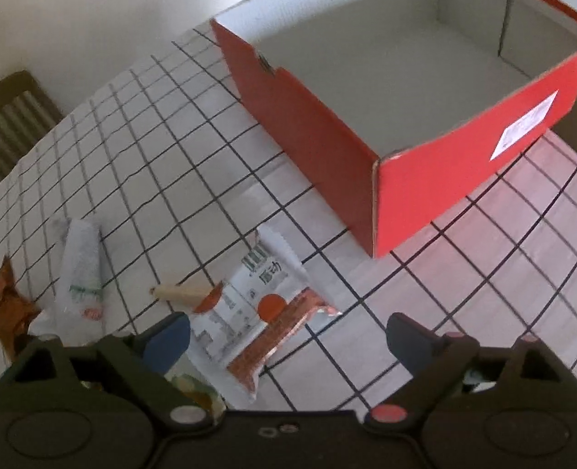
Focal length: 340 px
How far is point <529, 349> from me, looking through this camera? Around 7 cm
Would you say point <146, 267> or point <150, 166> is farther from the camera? Point <150, 166>
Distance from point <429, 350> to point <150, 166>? Around 30 cm
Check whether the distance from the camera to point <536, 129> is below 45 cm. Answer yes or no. Yes
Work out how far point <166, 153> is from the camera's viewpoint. Around 32 cm
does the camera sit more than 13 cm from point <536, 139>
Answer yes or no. Yes
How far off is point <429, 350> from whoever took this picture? Around 9 cm
